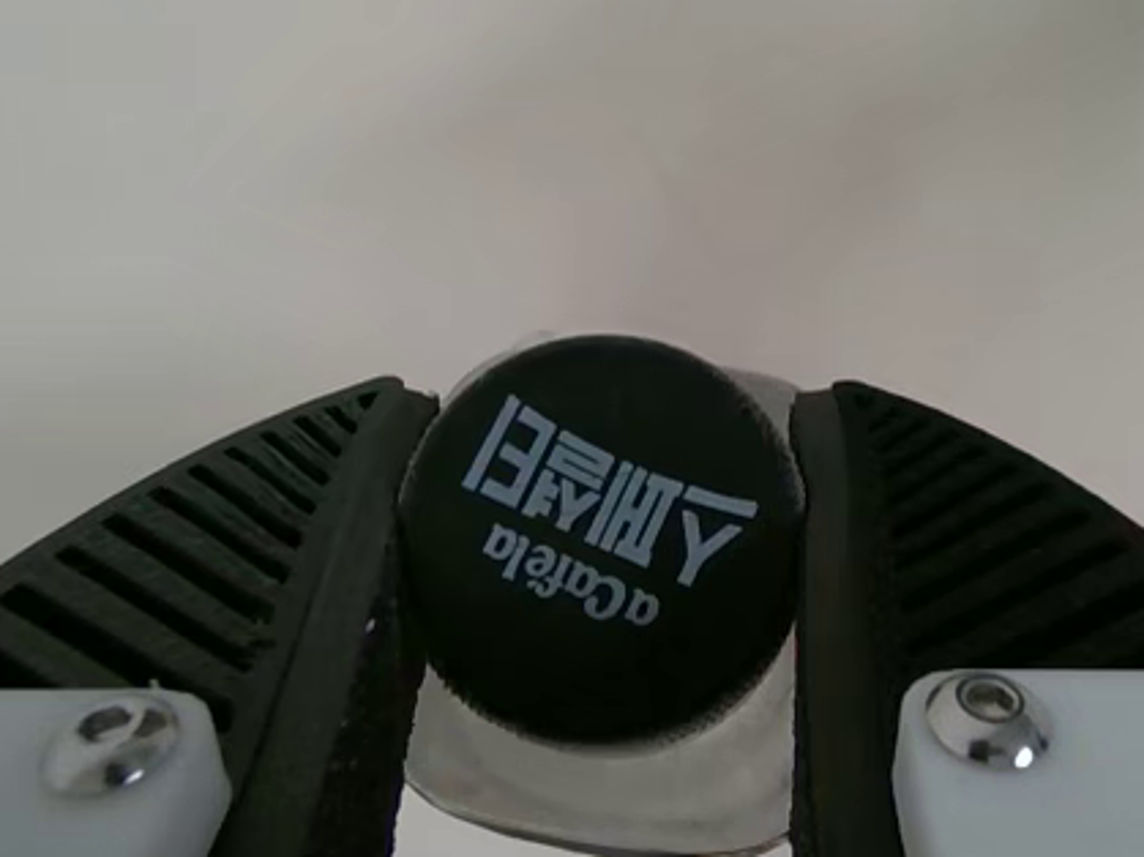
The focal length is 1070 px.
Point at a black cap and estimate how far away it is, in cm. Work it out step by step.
Position in the image: (602, 495)
Edge pixels: (600, 337), (600, 743)
Span in the image = 743 - 337 = 406 px
Real span ≈ 3.8 cm
Depth = focal length · real span / span in the image = 1070 · 3.8 / 406 = 10.0 cm
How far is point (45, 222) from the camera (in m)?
0.31
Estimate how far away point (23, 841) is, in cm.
6.0
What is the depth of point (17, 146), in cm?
31.3
